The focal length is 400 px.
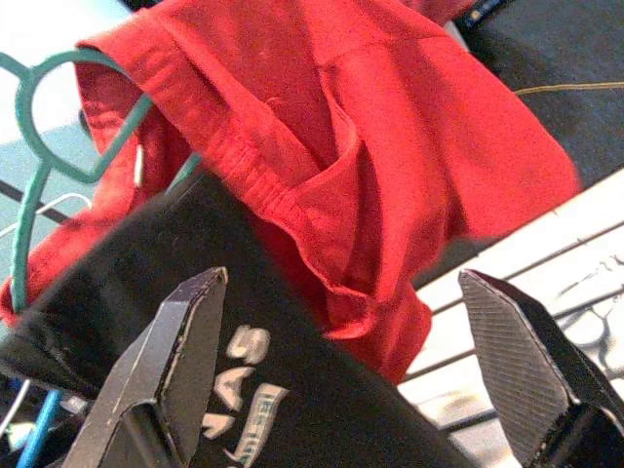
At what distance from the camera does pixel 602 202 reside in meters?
0.837

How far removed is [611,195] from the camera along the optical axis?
2.729 feet

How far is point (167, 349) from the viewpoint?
76mm

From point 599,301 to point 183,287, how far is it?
89.8 cm

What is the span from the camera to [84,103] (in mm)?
236

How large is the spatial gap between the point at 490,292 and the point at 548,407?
2.9cm

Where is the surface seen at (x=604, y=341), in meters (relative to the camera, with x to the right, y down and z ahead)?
(0.539, 0.211, 0.723)

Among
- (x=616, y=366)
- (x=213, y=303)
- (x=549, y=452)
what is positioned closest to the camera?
(x=549, y=452)

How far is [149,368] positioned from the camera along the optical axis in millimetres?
73

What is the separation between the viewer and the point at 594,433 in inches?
2.58

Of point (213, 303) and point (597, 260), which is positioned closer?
point (213, 303)

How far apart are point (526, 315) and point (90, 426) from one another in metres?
0.085

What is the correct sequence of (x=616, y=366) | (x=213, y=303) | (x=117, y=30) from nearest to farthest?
(x=213, y=303) < (x=117, y=30) < (x=616, y=366)

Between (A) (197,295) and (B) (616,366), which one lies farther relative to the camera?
(B) (616,366)

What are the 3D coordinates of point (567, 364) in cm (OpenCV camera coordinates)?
(4.7, 2.5, 7.2)

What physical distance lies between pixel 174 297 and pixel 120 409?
0.095ft

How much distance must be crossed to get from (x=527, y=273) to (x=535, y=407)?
888mm

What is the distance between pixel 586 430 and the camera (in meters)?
0.066

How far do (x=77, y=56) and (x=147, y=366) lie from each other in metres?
0.209

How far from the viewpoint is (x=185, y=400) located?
0.252 feet

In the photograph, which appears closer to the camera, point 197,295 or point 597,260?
point 197,295

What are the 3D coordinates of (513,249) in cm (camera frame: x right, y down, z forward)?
(45.4, 4.9, 88.4)

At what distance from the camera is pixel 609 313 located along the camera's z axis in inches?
29.30
